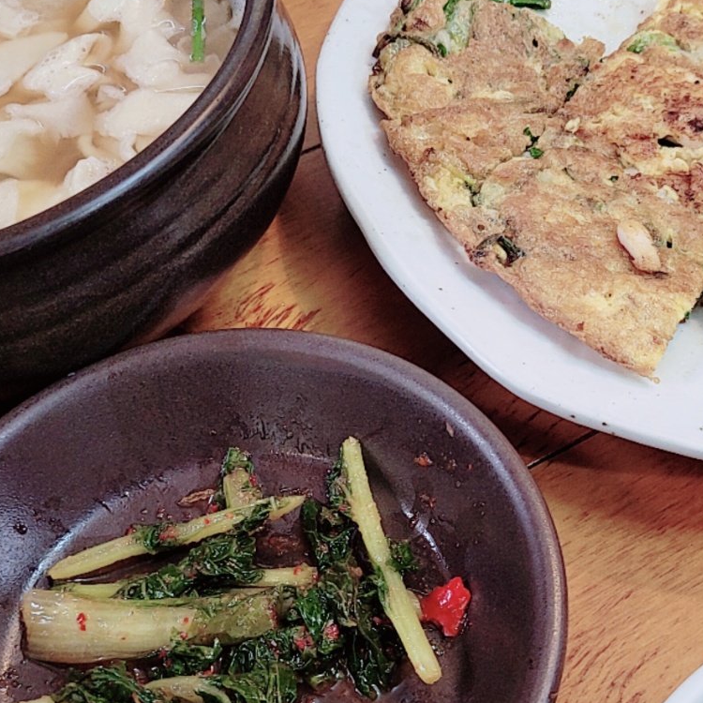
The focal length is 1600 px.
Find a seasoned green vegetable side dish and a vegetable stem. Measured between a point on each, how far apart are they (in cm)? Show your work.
Seasoned green vegetable side dish: at (221, 640), depth ≈ 35.4 cm
Vegetable stem: at (166, 537), depth ≈ 36.7 cm
Offset across the image ≈ 2.6 cm
Depth offset = 36.7 − 35.4 = 1.3 cm
Distance = √(offset across the image² + depth offset²) = √(2.6² + 1.3²) = 2.9 cm
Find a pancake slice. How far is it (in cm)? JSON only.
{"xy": [638, 127], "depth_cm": 45.3}
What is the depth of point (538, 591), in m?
0.338
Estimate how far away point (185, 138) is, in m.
0.360
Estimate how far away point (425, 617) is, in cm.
36.0
